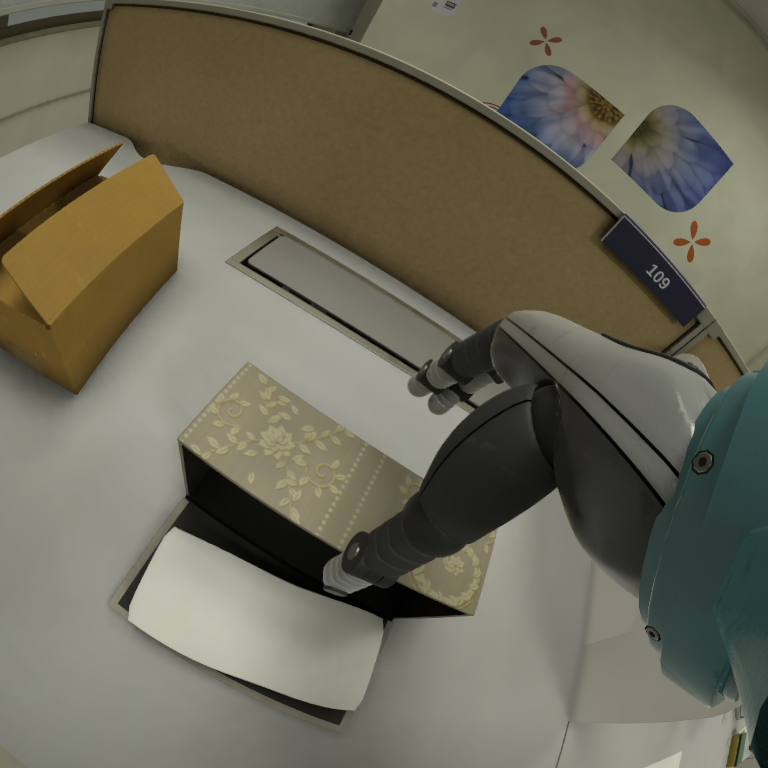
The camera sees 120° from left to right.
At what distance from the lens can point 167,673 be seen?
0.17m

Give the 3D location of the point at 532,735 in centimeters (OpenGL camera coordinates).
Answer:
(15.5, -36.8, -23.3)

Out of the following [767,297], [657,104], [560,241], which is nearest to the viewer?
[560,241]

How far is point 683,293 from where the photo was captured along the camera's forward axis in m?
0.38

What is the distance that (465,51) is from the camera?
145.4cm

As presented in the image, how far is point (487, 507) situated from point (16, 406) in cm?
37.3

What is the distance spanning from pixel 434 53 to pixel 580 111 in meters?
0.92

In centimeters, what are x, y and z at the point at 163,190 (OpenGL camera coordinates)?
(-21.3, 18.6, -27.3)

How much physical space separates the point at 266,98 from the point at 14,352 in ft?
1.50

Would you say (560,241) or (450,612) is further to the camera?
(560,241)

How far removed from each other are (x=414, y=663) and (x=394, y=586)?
0.07 m

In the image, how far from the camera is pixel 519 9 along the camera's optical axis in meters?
1.16

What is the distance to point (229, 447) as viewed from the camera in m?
0.19

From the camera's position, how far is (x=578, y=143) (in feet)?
5.31

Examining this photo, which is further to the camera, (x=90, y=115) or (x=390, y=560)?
(x=90, y=115)

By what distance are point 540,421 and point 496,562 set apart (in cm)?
33.1

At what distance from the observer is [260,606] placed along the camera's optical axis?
0.700 feet

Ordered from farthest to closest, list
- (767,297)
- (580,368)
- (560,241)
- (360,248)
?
(767,297), (360,248), (560,241), (580,368)

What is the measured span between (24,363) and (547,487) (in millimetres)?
407

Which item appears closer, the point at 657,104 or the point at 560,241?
the point at 560,241

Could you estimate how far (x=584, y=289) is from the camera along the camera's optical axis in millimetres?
453

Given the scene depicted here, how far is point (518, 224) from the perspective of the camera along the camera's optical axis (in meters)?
0.43

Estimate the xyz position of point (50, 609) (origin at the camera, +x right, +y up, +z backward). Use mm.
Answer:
(-243, -165, -149)
